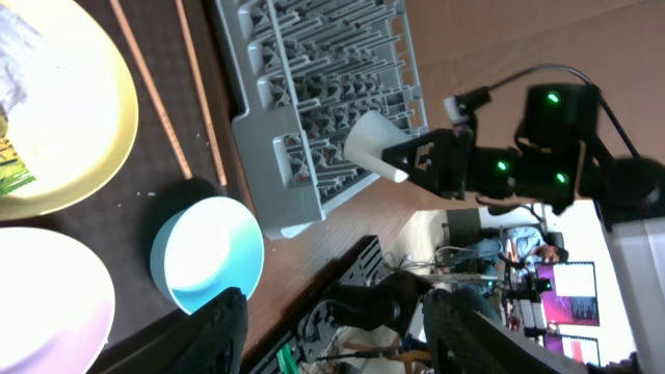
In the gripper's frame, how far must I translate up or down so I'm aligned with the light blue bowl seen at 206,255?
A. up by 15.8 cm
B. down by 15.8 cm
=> B.
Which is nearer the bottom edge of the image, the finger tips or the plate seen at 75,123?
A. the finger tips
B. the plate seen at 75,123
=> A.
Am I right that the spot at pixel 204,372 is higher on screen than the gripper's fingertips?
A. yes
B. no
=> B.
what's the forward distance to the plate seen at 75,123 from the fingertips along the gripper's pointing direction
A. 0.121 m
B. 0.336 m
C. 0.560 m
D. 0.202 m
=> D.
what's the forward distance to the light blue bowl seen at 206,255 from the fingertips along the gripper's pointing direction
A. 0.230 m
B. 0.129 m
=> A.
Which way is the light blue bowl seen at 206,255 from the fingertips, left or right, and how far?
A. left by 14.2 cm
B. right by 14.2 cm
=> A.
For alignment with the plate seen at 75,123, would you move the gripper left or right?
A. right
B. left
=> B.
